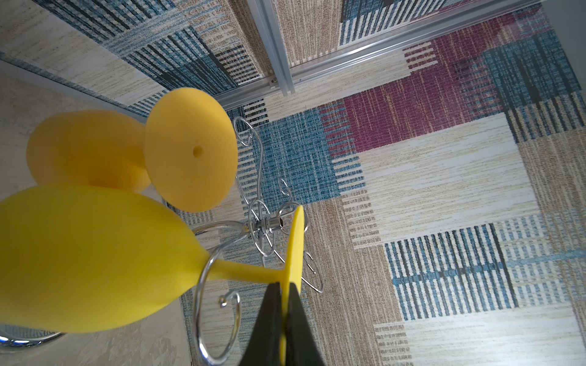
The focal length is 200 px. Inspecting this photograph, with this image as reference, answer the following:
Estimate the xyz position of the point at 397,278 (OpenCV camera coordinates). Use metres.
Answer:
(0.254, 0.208, 0.455)

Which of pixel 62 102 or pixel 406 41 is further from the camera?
pixel 406 41

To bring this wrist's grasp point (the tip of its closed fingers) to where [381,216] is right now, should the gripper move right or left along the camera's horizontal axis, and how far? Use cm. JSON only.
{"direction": "right", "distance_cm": 22.3}

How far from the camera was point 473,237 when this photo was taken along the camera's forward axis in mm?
426

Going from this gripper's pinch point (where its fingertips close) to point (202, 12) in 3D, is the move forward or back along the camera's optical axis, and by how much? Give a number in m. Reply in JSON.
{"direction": "forward", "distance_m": 0.225}

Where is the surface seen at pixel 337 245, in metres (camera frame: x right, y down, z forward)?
(0.128, 0.150, 0.487)

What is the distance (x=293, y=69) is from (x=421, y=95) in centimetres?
29.9

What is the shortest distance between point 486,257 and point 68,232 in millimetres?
625

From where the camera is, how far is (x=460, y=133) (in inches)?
17.41

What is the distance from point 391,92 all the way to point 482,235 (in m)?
0.343

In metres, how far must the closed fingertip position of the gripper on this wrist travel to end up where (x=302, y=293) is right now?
0.459

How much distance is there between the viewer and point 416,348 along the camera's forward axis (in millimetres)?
442

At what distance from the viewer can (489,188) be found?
0.424 meters

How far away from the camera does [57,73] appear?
35.4 centimetres

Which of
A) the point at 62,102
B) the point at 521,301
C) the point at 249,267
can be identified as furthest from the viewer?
the point at 521,301

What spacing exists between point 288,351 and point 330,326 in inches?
20.21

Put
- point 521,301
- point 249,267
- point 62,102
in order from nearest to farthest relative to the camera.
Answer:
point 249,267, point 62,102, point 521,301

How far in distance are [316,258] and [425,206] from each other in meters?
0.266

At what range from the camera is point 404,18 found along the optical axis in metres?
0.430

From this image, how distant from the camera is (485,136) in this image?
43.1 centimetres

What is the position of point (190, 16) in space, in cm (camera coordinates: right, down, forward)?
(-14.6, -23.8, 32.2)

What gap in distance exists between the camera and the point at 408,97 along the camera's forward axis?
47.1 cm

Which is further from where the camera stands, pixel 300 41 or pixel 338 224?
pixel 338 224

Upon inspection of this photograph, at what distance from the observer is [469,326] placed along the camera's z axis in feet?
1.384

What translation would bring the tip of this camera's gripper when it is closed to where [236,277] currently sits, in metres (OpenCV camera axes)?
(-0.025, -0.001, 0.014)

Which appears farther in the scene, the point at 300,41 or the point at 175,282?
the point at 300,41

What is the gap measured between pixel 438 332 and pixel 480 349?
7.7cm
